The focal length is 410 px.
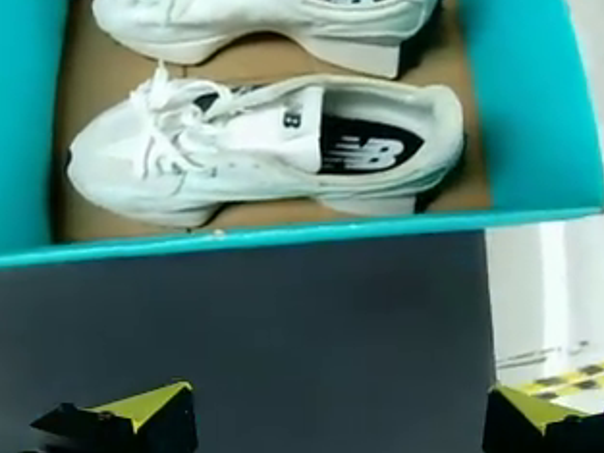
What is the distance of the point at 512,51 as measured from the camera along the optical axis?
9.66 inches

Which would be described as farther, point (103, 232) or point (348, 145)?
point (103, 232)

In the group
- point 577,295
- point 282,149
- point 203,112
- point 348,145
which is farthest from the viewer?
point 577,295

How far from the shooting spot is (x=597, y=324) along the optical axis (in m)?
1.05

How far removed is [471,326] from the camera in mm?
322

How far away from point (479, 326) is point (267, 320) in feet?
0.60

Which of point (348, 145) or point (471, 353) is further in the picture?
point (471, 353)

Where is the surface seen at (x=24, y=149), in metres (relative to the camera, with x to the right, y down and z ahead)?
(-0.241, -0.069, 0.289)

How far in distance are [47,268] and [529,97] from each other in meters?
0.43

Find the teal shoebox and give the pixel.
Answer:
[12, 85]

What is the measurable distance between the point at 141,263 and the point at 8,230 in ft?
0.40

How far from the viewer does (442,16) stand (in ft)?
1.07

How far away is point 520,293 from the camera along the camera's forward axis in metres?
1.07

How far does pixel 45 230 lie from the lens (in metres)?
0.32

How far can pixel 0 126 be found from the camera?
0.839ft

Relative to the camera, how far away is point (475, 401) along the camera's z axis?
0.32 meters

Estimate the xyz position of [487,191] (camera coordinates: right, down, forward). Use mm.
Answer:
(153, -30, 314)

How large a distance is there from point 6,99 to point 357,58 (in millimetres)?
291
